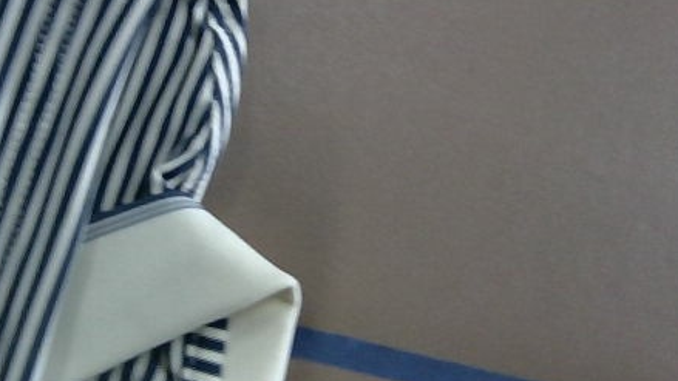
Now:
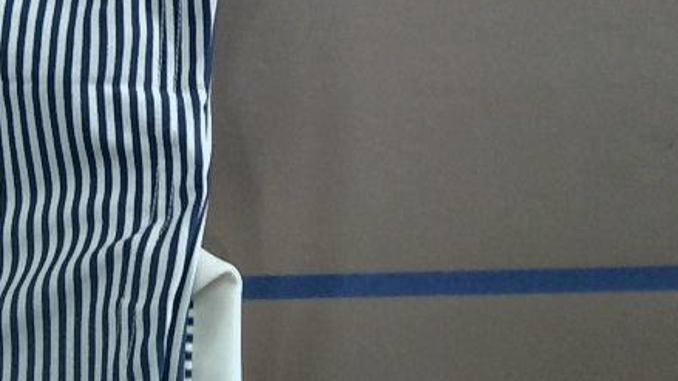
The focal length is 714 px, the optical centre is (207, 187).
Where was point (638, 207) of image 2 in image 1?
out of view
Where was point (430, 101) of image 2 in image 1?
[599, 188]
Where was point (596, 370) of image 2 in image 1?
out of view
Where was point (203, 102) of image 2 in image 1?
moved
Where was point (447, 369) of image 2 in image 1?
out of view
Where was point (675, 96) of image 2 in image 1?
out of view
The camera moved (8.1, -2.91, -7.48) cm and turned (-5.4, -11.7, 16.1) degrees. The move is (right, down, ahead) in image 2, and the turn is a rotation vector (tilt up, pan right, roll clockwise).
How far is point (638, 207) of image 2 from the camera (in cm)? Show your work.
Same point in image 1: out of view, so can't triangulate
Depth ≈ 27.8 cm
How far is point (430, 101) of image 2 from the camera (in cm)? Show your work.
Same point in image 1: (599, 188)
Lens distortion: small
Corrected for the turn = (599, 188) rotated by (5.4, 11.7, -16.1) degrees = (792, -33)
Shift in x = 792 − 430 = 362 px
Pixels from centre = 792 − 207 = 585 px
Depth = (focal length × move right − pixels from centre × move ahead) / shift = (714 × 8.1 − 585 × (-7.48)) / 362 = (5783.4 − (-4375.8)) / 362 = 10159.2 / 362 = 28.1 cm
